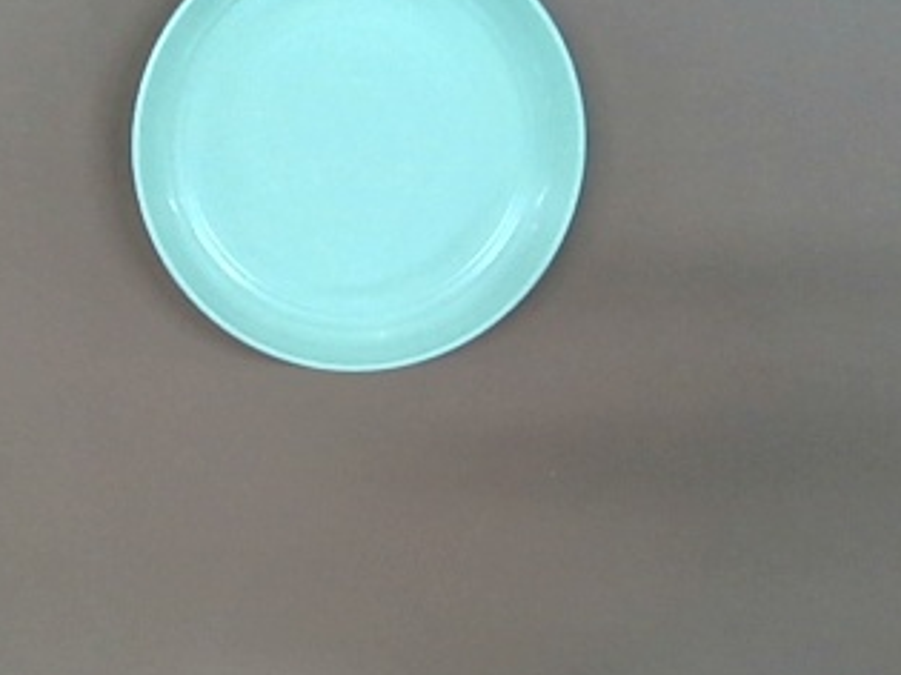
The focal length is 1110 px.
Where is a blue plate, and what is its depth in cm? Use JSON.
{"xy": [361, 132], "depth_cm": 50.3}
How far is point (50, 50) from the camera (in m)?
0.494
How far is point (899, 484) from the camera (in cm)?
56.6
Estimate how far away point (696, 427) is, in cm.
55.4
